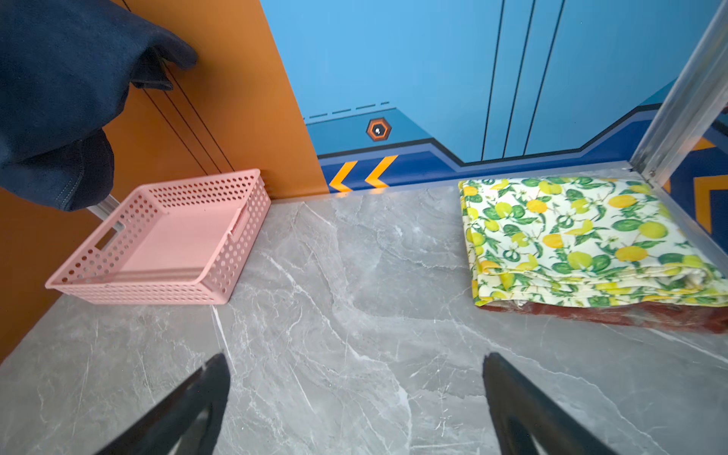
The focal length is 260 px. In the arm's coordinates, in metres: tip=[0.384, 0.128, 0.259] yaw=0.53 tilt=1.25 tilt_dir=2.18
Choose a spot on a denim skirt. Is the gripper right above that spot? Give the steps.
Denim skirt: pixel (59, 79)
Where the gripper would land: (408, 443)
Error right in the picture ≈ -0.291 m
Error up in the picture ≈ 0.254 m
Picture right, in the arm's axes = (cos(yaw), sin(yaw)) = (cos(0.53), sin(0.53)) = (0.863, 0.506)
Picture up, in the arm's axes = (-sin(yaw), cos(yaw)) = (-0.506, 0.863)
Move = error right * picture right + error up * picture up = -0.291 * (0.863, 0.506) + 0.254 * (-0.506, 0.863) = (-0.380, 0.072) m
Target = tip + move = (0.384, 0.128) + (-0.380, 0.072) = (0.004, 0.200) m
Distance to move = sqrt((-0.380)^2 + 0.072^2) = 0.387 m
Lined up (within 0.02 m)? 0.387 >= 0.02, so no
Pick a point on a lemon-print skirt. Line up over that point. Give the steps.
Lemon-print skirt: pixel (571, 236)
Where the gripper would land: (408, 443)
Error right in the picture ≈ 0.224 m
Error up in the picture ≈ 0.169 m
Picture right, in the arm's axes = (cos(yaw), sin(yaw)) = (cos(0.53), sin(0.53)) = (0.863, 0.506)
Picture up, in the arm's axes = (-sin(yaw), cos(yaw)) = (-0.506, 0.863)
Move = error right * picture right + error up * picture up = 0.224 * (0.863, 0.506) + 0.169 * (-0.506, 0.863) = (0.108, 0.259) m
Target = tip + move = (0.384, 0.128) + (0.108, 0.259) = (0.492, 0.387) m
Distance to move = sqrt(0.108^2 + 0.259^2) = 0.281 m
Lined up to begin with (within 0.02 m)? 0.281 >= 0.02, so no
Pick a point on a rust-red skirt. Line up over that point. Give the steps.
Rust-red skirt: pixel (630, 315)
Where the gripper would land: (408, 443)
Error right in the picture ≈ 0.258 m
Error up in the picture ≈ 0.094 m
Picture right, in the arm's axes = (cos(yaw), sin(yaw)) = (cos(0.53), sin(0.53)) = (0.863, 0.506)
Picture up, in the arm's axes = (-sin(yaw), cos(yaw)) = (-0.506, 0.863)
Move = error right * picture right + error up * picture up = 0.258 * (0.863, 0.506) + 0.094 * (-0.506, 0.863) = (0.175, 0.212) m
Target = tip + move = (0.384, 0.128) + (0.175, 0.212) = (0.559, 0.340) m
Distance to move = sqrt(0.175^2 + 0.212^2) = 0.275 m
Lined up to begin with (within 0.02 m)? 0.275 >= 0.02, so no
